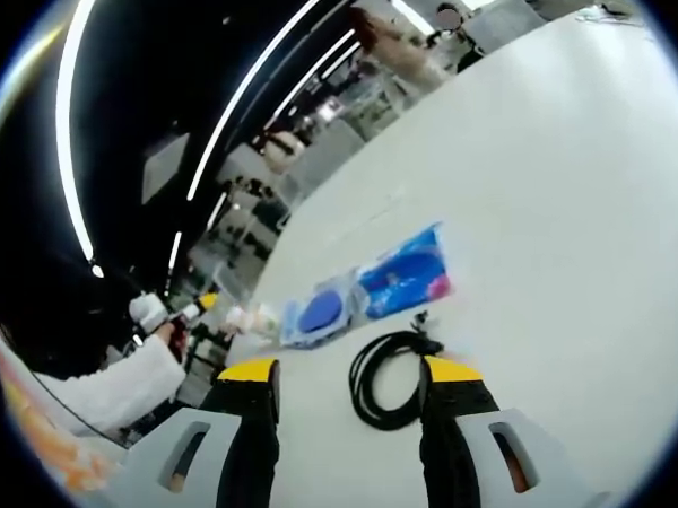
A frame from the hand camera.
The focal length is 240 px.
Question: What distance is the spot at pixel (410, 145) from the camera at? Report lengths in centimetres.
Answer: Looks like 56.8cm.

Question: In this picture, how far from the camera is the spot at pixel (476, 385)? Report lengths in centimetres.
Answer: Close to 6.9cm.

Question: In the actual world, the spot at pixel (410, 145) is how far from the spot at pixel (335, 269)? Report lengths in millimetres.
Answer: It comes to 386mm.

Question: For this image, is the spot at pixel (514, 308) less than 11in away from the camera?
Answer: Yes

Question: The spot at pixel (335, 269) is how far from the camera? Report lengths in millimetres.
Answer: About 484mm from the camera.

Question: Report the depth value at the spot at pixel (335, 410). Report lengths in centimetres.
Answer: It's 25.3cm away.

